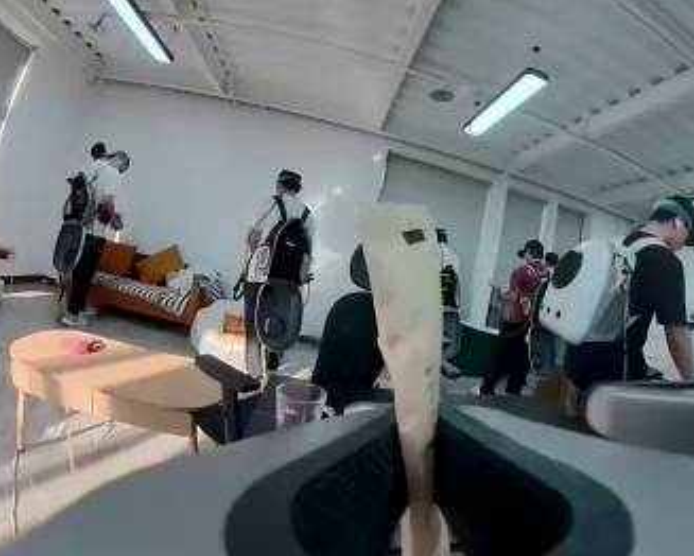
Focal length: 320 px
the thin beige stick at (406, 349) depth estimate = 0.10 m.
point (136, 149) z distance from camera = 3.59 m.
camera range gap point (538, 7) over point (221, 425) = 0.29 m.
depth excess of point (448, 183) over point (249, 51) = 1.22 m.
